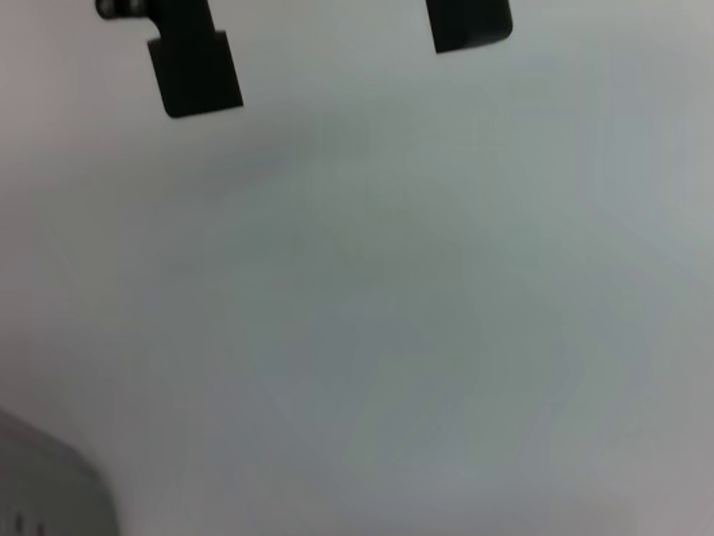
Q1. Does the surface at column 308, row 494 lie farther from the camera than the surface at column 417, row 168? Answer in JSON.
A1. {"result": false}

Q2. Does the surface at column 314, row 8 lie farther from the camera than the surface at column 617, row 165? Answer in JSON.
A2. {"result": true}

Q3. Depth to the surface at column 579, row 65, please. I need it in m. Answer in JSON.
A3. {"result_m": 0.295}

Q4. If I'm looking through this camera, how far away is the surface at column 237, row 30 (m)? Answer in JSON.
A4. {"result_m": 0.329}

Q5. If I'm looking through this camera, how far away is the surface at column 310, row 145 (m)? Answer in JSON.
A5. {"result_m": 0.301}

